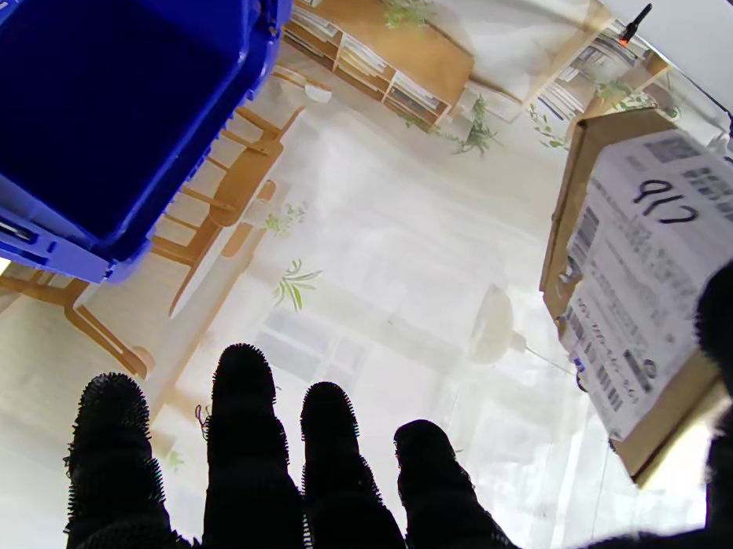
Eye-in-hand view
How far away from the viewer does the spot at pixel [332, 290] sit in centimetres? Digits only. 63.4
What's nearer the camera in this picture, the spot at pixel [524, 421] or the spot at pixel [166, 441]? spot at pixel [166, 441]
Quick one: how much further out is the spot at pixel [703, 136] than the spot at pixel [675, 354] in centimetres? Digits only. 101.8
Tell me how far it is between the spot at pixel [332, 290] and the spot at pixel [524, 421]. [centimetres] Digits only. 34.1
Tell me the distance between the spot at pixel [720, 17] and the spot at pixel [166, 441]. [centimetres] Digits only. 243.6
